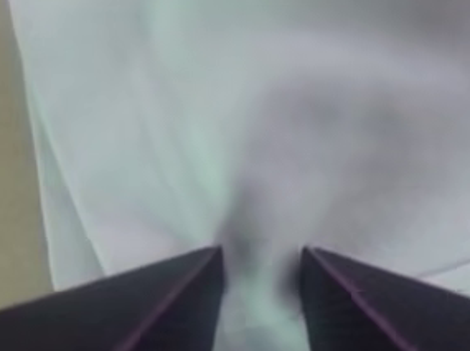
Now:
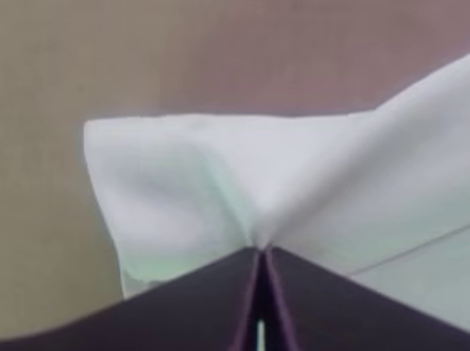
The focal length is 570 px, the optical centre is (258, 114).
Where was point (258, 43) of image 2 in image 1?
out of view
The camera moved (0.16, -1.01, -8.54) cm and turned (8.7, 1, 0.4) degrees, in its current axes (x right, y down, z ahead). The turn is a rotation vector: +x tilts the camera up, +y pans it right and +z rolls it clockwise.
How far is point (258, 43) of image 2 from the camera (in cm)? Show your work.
Match in image 1: out of view, so can't triangulate
Estimated depth ≈ 21.8 cm
